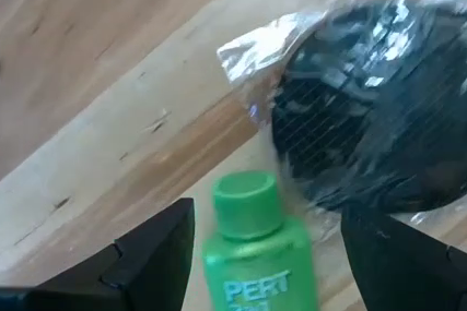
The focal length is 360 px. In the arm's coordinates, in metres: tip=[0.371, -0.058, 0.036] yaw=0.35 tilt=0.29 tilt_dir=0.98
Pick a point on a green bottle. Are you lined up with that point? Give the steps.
Green bottle: pixel (258, 264)
Where the gripper would land: (265, 218)
Gap right in the image: about -0.003 m
Gap up in the image: about -0.015 m
Image right, in the arm's axes = (cos(yaw), sin(yaw)) = (cos(0.35), sin(0.35)) = (0.939, 0.343)
Image up, in the arm's axes = (-sin(yaw), cos(yaw)) = (-0.343, 0.939)
Move = gap right * image right + gap up * image up = -0.003 * (0.939, 0.343) + (-0.015) * (-0.343, 0.939) = (0.002, -0.015) m
Goal = tip + move = (0.371, -0.058) + (0.002, -0.015) = (0.373, -0.073) m
Length of the move = sqrt(0.002^2 + (-0.015)^2) = 0.015 m
Lined up (within 0.02 m)? 0.015 < 0.02, so yes
